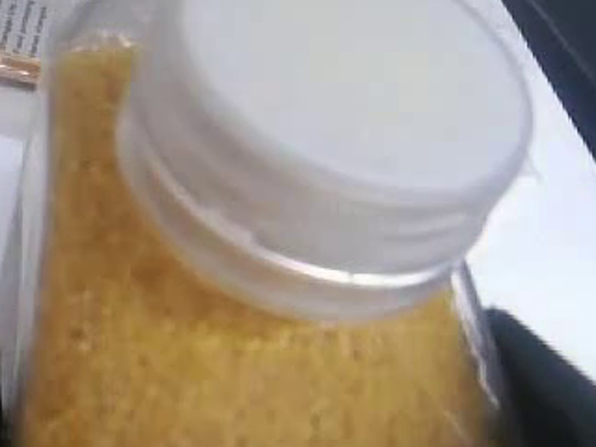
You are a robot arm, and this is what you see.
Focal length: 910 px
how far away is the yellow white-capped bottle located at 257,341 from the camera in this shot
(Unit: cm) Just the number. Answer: 9.1
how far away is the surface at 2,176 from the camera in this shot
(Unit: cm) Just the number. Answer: 25.8
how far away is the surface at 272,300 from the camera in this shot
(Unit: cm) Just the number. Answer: 9.2
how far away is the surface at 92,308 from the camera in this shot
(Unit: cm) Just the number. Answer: 8.8
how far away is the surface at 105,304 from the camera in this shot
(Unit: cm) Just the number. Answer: 8.9
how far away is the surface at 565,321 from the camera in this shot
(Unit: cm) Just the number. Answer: 30.8
